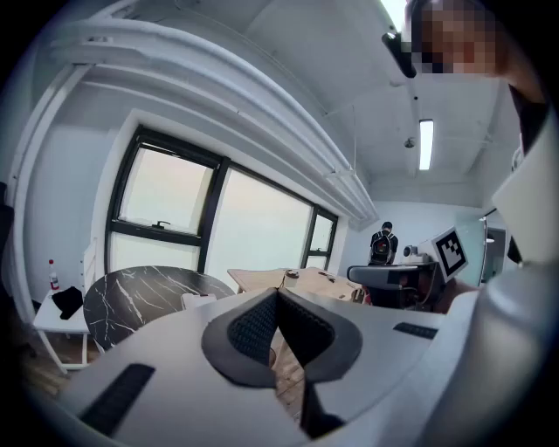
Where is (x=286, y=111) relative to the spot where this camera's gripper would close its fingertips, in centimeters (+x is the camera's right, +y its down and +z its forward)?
(5.2, -86.8, 67.7)

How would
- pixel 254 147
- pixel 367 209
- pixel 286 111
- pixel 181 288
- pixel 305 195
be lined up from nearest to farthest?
pixel 181 288, pixel 286 111, pixel 254 147, pixel 305 195, pixel 367 209

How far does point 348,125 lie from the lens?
1824mm

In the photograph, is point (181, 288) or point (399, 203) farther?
point (399, 203)

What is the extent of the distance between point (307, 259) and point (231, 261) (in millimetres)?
1294

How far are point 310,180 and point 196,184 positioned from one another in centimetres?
137.9

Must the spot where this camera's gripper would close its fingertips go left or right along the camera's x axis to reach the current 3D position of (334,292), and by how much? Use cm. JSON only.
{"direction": "right", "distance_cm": 51.0}

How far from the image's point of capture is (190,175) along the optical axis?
111.4cm

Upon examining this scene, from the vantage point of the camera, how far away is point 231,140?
1003mm

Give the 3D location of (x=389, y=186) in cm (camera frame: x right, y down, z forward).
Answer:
(296.8, -97.7, 280.7)

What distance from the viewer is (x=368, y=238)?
119.26 inches

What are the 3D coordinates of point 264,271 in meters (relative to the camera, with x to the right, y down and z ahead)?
(-0.131, 0.472, 1.223)

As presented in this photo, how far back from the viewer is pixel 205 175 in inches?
47.29

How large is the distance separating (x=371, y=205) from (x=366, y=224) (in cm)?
112.6

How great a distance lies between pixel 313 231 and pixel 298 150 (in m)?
1.43

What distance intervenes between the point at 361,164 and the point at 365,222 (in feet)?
4.93

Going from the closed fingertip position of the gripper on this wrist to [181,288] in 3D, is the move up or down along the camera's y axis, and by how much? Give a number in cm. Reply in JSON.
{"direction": "down", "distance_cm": 31.8}

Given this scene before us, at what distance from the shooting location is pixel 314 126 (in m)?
0.88

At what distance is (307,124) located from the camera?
0.86 metres

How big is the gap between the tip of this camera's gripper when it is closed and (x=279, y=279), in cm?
108.1

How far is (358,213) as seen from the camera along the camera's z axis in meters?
2.95

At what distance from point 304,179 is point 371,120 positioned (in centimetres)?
160.5

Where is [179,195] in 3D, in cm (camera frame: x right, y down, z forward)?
(-93.6, -26.0, 107.5)

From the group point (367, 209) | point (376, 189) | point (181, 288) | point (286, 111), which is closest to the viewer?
point (181, 288)

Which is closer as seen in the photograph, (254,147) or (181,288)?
(181,288)

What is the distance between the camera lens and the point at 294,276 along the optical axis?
0.76 meters

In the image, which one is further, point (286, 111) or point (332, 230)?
point (332, 230)
